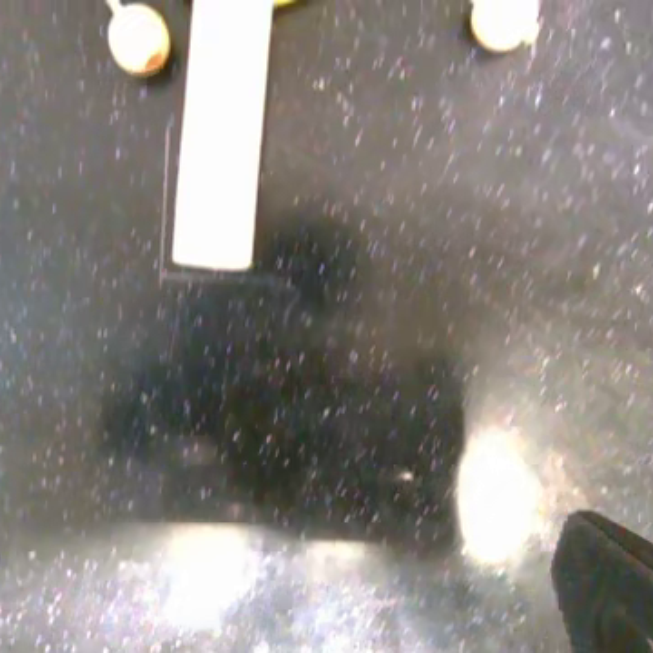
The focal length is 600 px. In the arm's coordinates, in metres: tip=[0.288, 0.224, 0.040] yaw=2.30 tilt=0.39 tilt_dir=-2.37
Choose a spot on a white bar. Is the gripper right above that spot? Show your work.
White bar: pixel (214, 147)
Where the gripper would land: (279, 458)
Error right in the picture ≈ -0.013 m
Error up in the picture ≈ 0.061 m
Picture right, in the arm's axes = (cos(yaw), sin(yaw)) = (cos(2.30), sin(2.30)) = (-0.666, 0.746)
Picture up, in the arm's axes = (-sin(yaw), cos(yaw)) = (-0.746, -0.666)
Move = error right × picture right + error up × picture up = -0.013 × (-0.666, 0.746) + 0.061 × (-0.746, -0.666) = (-0.037, -0.050) m
Goal = tip + move = (0.288, 0.224) + (-0.037, -0.050) = (0.251, 0.174) m
Length of the move = √((-0.037)² + (-0.050)²) = 0.062 m
Lined up (within 0.02 m)? 0.062 ≥ 0.02, so no
